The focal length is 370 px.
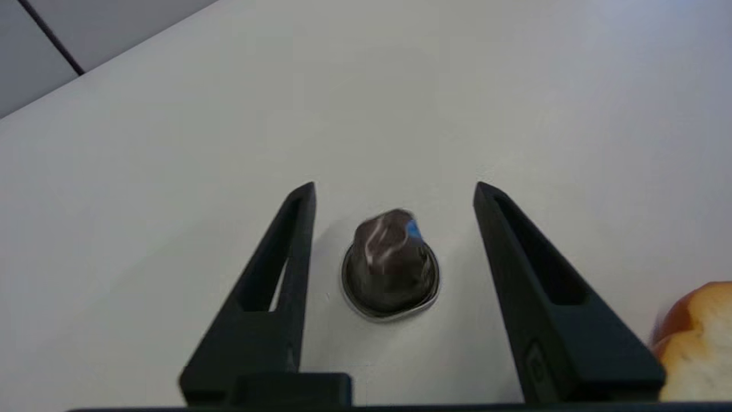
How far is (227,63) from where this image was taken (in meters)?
0.228

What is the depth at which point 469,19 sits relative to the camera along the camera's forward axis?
0.801 ft

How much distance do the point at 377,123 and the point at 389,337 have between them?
0.109 m

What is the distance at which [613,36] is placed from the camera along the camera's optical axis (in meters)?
0.226

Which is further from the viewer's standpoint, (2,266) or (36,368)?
(2,266)

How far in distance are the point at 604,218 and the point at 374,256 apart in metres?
0.102

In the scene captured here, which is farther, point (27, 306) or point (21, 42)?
point (21, 42)

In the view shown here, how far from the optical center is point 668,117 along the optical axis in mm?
184

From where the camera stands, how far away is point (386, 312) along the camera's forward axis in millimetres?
132

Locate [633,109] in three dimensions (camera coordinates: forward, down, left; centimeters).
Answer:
(18.8, -5.2, -13.5)

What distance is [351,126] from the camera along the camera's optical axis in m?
0.191

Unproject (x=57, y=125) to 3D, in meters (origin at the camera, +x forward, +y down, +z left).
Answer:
(0.201, -0.047, 0.173)

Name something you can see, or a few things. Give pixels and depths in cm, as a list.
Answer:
- coffee capsule [391,264]: 12.0 cm

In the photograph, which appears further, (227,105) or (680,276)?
(227,105)

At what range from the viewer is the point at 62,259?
15.4 cm

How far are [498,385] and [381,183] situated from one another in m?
0.093

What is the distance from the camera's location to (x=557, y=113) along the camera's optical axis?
0.621ft

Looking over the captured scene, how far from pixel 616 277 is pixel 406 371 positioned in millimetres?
87
